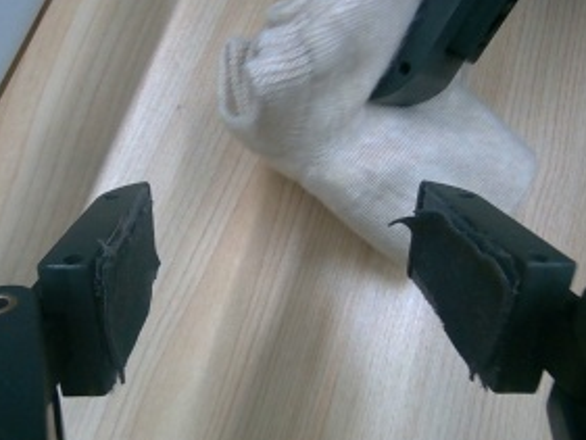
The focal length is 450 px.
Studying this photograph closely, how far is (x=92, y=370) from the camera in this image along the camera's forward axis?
0.08 metres

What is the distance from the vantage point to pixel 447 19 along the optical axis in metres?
0.11

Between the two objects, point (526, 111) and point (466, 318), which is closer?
point (466, 318)

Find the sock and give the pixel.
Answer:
(374, 136)

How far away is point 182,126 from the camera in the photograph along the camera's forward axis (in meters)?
0.15

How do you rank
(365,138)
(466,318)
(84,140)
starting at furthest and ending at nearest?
(84,140) → (365,138) → (466,318)

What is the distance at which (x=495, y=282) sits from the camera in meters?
0.07

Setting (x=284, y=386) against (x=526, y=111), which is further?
(x=526, y=111)

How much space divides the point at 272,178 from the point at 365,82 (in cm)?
4.7

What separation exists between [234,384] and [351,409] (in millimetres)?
36

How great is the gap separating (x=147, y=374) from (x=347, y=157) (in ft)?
0.28

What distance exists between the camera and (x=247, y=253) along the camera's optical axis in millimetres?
145

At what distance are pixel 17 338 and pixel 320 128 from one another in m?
0.09

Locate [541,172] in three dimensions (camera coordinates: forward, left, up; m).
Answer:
(0.163, -0.085, 0.017)

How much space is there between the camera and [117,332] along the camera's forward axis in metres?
0.08

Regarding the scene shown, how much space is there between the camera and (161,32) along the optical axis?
0.534 ft

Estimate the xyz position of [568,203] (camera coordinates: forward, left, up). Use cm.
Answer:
(16.1, -9.3, 0.6)

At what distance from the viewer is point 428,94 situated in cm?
12.6
